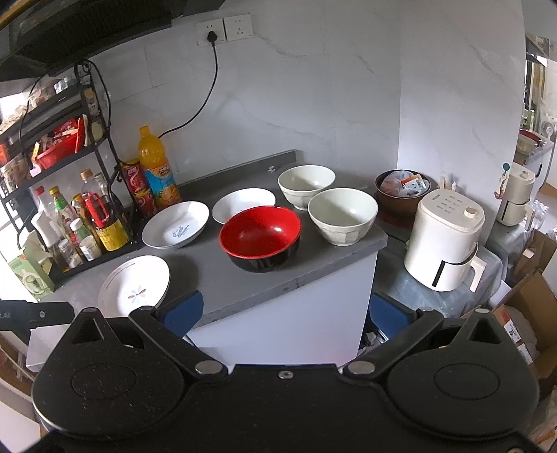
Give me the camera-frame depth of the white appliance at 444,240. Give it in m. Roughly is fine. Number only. 0.61
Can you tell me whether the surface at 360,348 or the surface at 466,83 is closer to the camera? surface at 466,83
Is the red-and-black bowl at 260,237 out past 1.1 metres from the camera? no
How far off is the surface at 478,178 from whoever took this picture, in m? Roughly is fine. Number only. 0.78
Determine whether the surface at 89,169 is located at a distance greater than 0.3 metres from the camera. yes
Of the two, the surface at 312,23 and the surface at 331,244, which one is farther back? surface at 312,23
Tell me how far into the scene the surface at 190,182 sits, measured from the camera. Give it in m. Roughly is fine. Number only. 0.83
